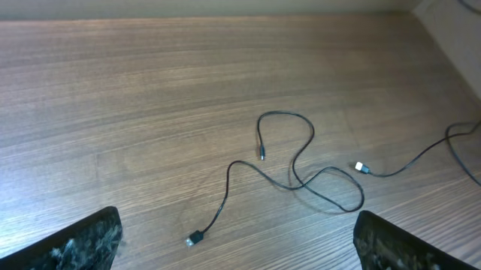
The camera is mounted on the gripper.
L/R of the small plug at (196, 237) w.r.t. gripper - left
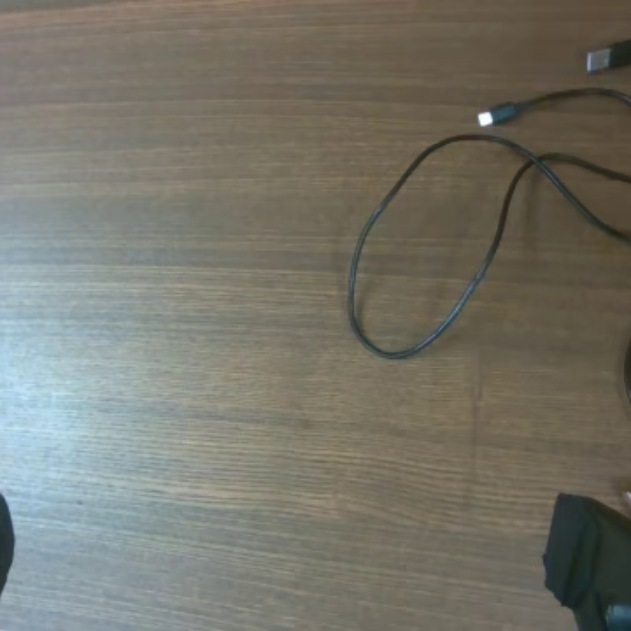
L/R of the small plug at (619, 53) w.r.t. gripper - right
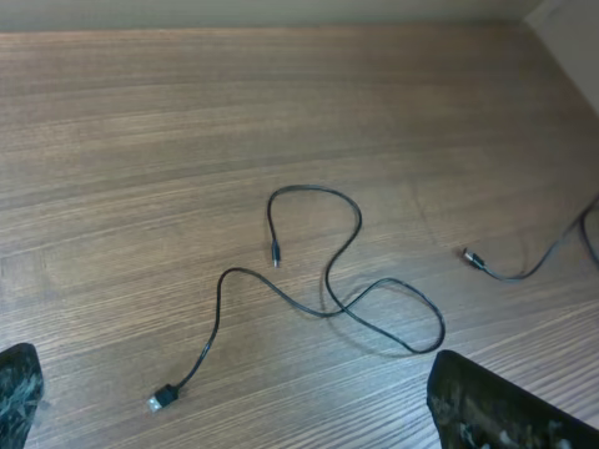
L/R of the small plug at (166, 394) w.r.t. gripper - left
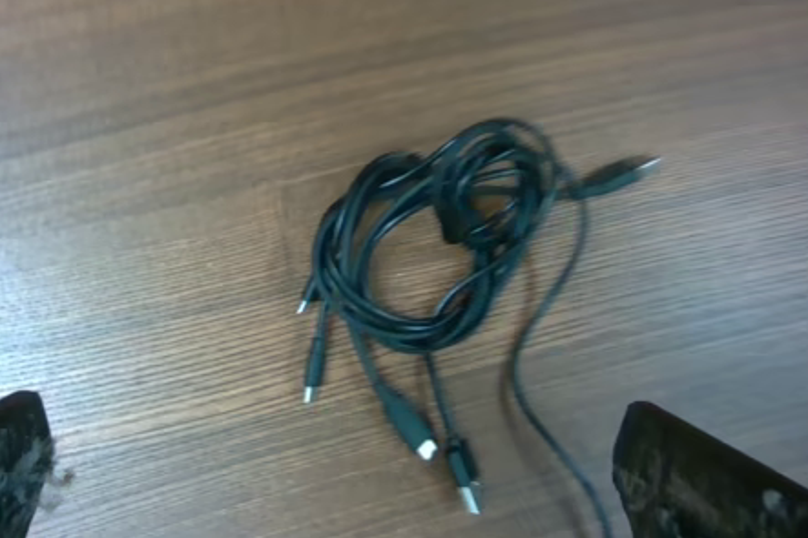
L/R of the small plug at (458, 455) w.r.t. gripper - right
